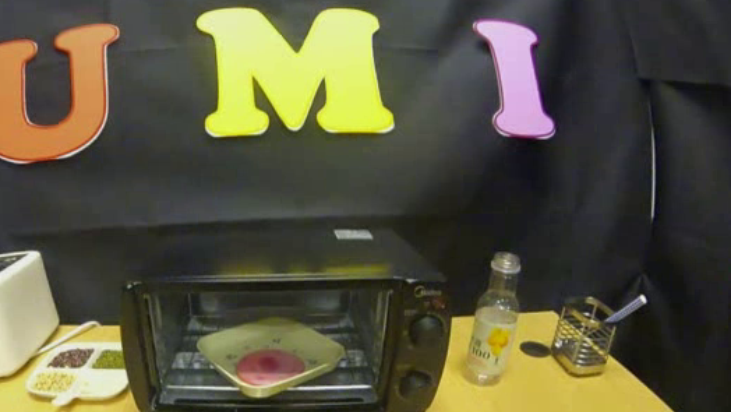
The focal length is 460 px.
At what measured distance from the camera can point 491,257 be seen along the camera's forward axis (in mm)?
870

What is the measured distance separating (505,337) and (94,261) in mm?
663

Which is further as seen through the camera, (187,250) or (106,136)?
(106,136)

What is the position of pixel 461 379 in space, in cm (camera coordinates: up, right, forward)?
(-24.5, 14.0, 54.6)

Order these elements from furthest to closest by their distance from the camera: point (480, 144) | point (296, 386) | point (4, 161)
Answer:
point (480, 144) → point (4, 161) → point (296, 386)

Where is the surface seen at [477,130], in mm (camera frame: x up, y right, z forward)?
(169, 223, 838)

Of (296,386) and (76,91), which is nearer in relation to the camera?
(296,386)

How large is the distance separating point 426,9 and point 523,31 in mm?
217

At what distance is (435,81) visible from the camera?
0.818 meters

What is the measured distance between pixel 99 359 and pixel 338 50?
0.705 meters

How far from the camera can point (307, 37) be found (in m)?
0.762

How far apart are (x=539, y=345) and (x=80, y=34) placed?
38.49 inches

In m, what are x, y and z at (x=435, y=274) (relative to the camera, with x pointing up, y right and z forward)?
(-0.071, 0.070, 0.430)

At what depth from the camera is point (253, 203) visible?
0.741m

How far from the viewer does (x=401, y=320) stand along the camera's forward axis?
0.414m

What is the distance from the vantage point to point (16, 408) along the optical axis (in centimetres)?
35.3

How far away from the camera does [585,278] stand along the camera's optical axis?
0.945m

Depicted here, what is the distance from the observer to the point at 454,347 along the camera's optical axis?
643 mm

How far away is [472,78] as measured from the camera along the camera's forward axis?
0.828 m

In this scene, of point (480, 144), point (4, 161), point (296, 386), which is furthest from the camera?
point (480, 144)

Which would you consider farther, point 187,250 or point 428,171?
point 428,171

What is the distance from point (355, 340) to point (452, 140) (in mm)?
473

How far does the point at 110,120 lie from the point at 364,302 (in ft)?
1.801
